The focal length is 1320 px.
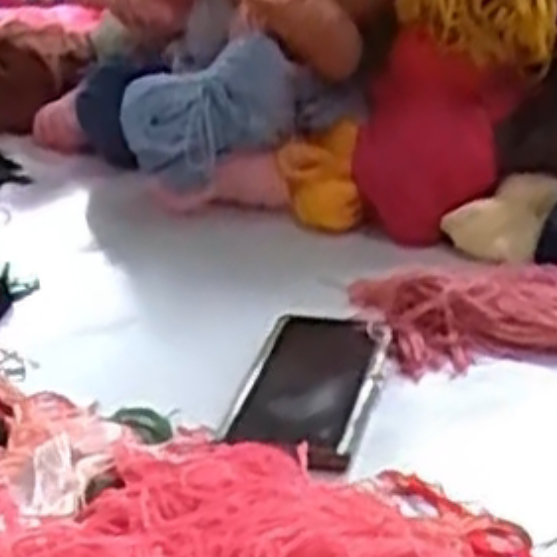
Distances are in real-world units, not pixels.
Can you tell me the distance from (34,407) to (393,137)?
0.383 m

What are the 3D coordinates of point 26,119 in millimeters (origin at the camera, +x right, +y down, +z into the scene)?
(-234, -146, 1245)

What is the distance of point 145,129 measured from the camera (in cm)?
100.6

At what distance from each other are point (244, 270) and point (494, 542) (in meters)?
0.386

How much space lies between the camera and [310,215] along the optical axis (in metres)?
0.985

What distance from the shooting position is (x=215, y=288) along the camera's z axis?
95.0cm

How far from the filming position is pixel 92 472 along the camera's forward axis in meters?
0.594

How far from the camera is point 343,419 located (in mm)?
720

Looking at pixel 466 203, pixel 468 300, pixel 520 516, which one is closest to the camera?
pixel 520 516

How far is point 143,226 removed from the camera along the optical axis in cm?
101.0

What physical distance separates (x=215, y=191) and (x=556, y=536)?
0.460 metres

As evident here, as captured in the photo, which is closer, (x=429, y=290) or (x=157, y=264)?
(x=429, y=290)

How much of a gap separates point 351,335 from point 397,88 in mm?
249

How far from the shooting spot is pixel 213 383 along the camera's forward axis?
36.24 inches

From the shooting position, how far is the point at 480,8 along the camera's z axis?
3.171ft

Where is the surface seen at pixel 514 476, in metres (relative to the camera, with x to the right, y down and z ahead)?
(0.123, 0.103, 0.679)

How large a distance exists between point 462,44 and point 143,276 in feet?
0.928

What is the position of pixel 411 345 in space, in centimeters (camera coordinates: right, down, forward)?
(8.1, 4.1, 80.3)

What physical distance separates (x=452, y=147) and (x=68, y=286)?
297 millimetres

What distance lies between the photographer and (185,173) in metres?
0.993

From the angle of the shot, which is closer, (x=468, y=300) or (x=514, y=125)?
(x=468, y=300)

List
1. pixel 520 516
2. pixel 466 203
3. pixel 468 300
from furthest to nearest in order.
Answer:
1. pixel 466 203
2. pixel 468 300
3. pixel 520 516

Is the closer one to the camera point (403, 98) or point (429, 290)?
point (429, 290)
